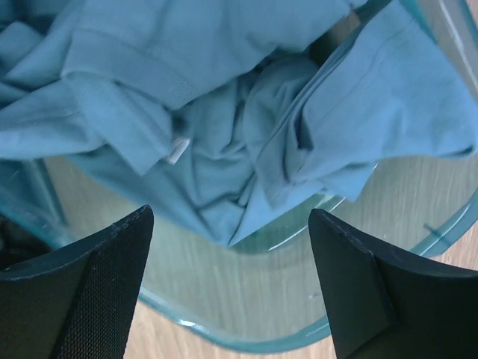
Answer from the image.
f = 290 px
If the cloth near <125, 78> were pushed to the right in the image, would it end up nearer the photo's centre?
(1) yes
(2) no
(1) yes

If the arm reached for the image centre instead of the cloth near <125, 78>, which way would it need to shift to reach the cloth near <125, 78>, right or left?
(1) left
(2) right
(1) left

